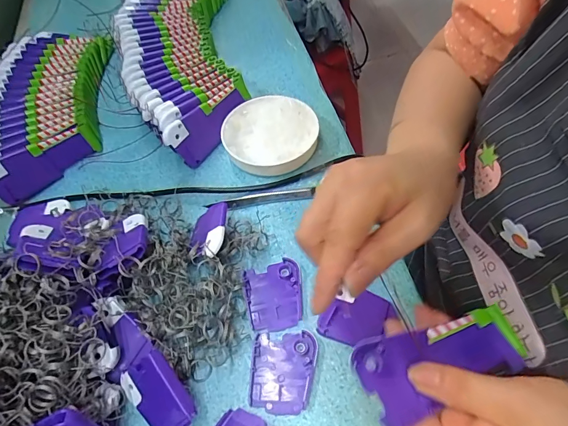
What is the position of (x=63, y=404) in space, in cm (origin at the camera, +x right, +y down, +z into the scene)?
(-15.0, 13.0, 24.8)

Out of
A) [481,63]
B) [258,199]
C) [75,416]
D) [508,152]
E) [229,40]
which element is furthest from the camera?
[229,40]

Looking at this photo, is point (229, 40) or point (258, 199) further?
point (229, 40)

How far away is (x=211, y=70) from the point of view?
0.451 m

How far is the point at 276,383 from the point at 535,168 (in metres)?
0.249

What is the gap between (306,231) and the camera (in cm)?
21.6

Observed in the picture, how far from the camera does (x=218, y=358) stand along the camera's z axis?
0.310 meters

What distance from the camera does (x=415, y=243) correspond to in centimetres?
21.0

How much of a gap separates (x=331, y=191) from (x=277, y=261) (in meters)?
0.156

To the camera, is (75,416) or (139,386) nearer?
(75,416)

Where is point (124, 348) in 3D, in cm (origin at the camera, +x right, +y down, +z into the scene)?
(-13.3, 11.3, 30.4)

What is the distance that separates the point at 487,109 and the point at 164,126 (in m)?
0.306

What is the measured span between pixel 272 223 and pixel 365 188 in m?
0.181

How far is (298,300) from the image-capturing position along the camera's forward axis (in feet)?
1.080

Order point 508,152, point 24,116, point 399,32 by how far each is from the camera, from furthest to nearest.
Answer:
point 399,32
point 24,116
point 508,152

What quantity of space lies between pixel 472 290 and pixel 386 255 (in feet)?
0.547

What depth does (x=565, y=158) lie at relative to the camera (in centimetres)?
22.7

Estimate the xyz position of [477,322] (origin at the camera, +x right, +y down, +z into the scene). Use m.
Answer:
(0.137, 0.078, 0.259)

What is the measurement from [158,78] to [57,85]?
0.142 m

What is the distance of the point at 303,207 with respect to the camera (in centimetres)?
37.8

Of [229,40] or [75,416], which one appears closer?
[75,416]

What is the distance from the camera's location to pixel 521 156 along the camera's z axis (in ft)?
0.848

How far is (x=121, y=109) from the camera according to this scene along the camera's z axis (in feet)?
1.440
